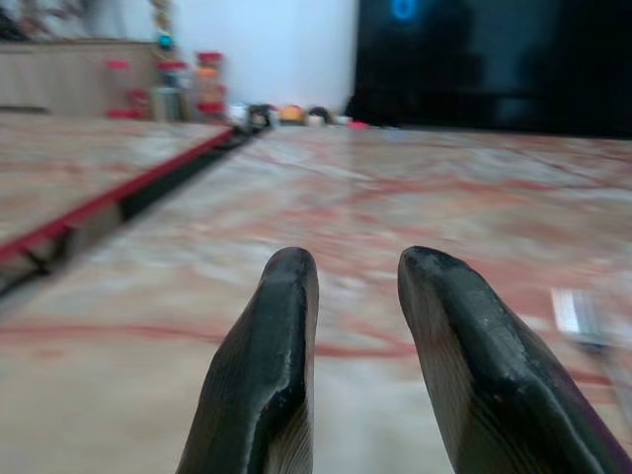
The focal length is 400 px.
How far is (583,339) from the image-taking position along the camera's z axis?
278 millimetres

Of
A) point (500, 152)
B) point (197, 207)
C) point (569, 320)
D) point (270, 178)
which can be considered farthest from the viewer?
point (500, 152)

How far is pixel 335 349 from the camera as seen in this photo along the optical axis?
26.1 cm

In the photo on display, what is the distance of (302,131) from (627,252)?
715mm

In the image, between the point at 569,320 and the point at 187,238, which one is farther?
the point at 187,238

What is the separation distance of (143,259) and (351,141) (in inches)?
25.03

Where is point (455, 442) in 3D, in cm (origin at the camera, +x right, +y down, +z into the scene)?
(2.4, 3.6, 6.9)

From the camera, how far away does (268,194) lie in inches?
21.58

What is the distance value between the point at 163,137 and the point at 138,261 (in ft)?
2.019

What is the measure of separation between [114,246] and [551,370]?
413 millimetres

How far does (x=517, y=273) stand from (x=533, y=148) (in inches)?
26.41

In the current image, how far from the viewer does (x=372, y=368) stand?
0.803ft

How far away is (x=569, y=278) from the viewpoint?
1.181ft

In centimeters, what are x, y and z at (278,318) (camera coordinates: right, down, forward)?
(-0.6, 1.4, 6.7)

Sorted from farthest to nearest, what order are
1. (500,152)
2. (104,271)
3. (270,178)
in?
(500,152)
(270,178)
(104,271)

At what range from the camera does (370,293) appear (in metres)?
0.324

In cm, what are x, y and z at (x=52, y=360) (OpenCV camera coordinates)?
(-16.8, 7.9, 25.2)

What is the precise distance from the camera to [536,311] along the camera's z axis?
1.016 feet

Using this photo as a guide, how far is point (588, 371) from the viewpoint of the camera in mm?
247

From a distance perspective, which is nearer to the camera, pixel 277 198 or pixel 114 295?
pixel 114 295

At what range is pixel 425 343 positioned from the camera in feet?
0.281

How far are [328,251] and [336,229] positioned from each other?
54 mm

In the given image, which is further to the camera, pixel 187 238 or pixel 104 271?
pixel 187 238
